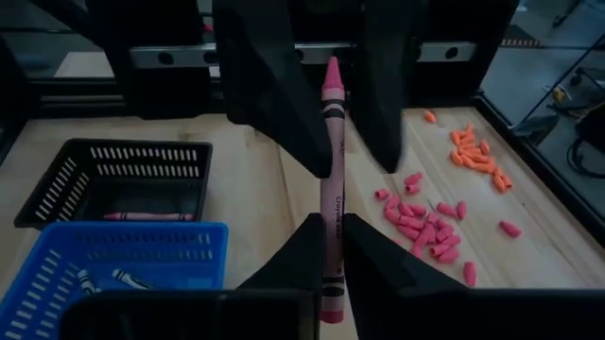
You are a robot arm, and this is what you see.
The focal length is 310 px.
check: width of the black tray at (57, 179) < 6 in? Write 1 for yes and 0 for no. 1
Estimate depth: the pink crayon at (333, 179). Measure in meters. 0.102 m.
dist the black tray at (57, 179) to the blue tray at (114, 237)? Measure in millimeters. 99 mm.
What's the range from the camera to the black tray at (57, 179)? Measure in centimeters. 30.7 cm.
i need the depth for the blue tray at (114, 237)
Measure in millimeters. 276 mm.
